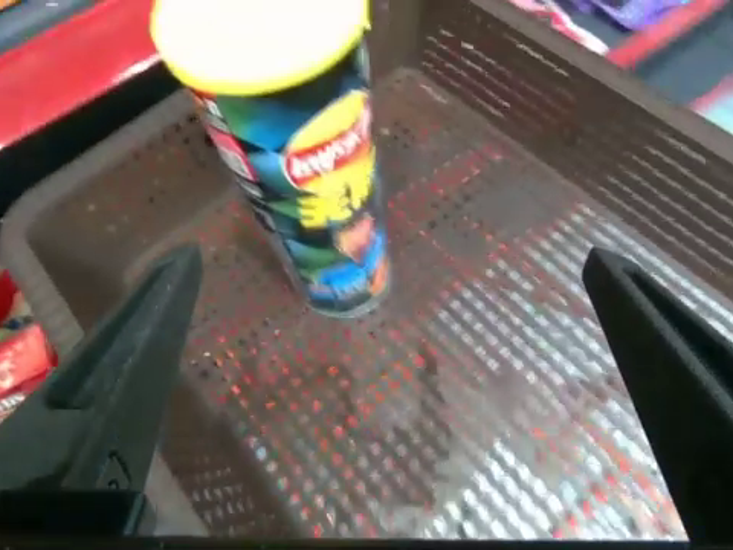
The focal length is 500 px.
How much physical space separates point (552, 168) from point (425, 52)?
0.474 ft

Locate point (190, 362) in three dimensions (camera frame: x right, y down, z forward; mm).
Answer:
(-122, 61, 343)

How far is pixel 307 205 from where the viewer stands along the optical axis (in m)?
0.23

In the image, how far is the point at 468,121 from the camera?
410mm

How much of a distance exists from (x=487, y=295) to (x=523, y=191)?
0.300ft

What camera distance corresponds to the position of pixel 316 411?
326 mm

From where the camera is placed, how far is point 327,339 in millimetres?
346

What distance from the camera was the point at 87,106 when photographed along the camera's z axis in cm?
31.7

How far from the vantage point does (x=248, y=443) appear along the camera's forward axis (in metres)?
0.32

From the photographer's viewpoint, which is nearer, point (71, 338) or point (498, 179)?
point (71, 338)

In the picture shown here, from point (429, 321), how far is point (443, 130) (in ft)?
0.54

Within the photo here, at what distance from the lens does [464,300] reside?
35.0 cm

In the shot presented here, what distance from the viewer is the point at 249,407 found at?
33.0 centimetres

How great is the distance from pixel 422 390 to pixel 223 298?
0.16 meters

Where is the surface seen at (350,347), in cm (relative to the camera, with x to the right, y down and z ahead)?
(-1.1, 5.0, 34.3)

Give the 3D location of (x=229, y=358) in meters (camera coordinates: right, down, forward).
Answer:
(-0.095, 0.058, 0.346)

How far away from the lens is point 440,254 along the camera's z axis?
1.202ft

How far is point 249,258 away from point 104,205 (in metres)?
0.10

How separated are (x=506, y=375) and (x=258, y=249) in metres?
0.20

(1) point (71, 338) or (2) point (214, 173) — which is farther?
(2) point (214, 173)
